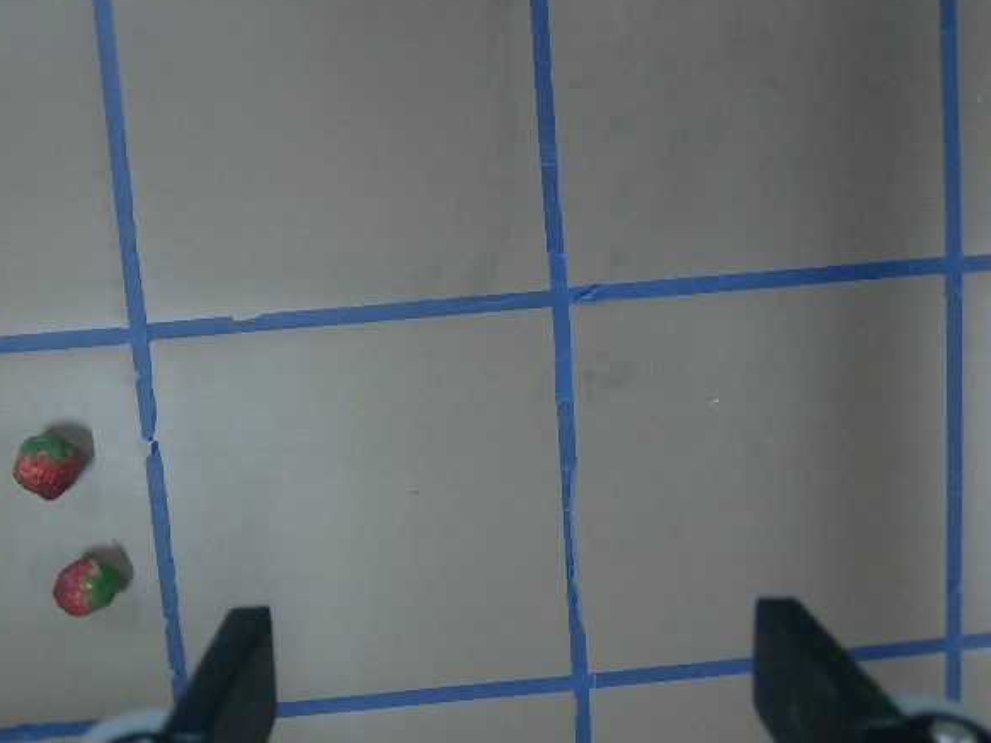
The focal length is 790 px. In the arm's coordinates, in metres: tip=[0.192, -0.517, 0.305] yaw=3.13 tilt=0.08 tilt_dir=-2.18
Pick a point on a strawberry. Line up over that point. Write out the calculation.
Strawberry: pixel (50, 462)
Where the gripper would land: (453, 414)
Gap right in the image ≈ -0.222 m
Gap up in the image ≈ -0.017 m
Image right, in the arm's axes = (cos(yaw), sin(yaw)) = (cos(3.13), sin(3.13)) = (-1.000, 0.012)
Image up, in the arm's axes = (-sin(yaw), cos(yaw)) = (-0.012, -1.000)
Move = gap right · image right + gap up · image up = -0.222 · (-1.000, 0.012) + (-0.017) · (-0.012, -1.000) = (0.222, 0.014) m
Goal = tip + move = (0.192, -0.517) + (0.222, 0.014) = (0.414, -0.503) m
Distance to move = √(0.222² + 0.014²) = 0.222 m
Lined up before the move (within 0.02 m)? 0.222 ≥ 0.02, so no
